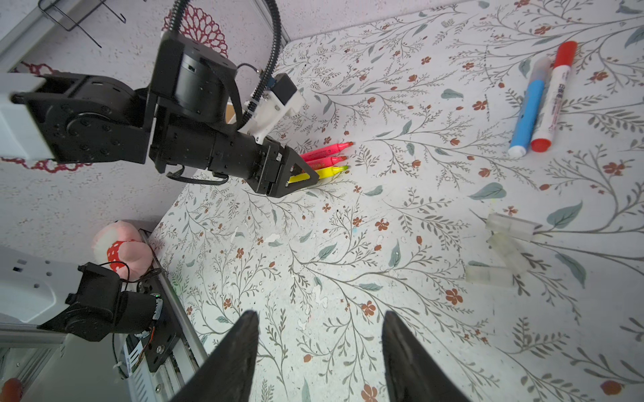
In the approach direction, what's the distance between the fingertips and the white pen at (553, 97)?
~20.1 centimeters

Report the depth value at the blue pen at (529, 115).
~25.3 centimeters

So is the white pen at (553, 97) left of the fingers, or right of them?
right

So is the blue pen at (529, 115) left of the fingers, or right of them?
right

My camera shows the white pen at (553, 97); should I move up or down in this frame to point straight at it?
up

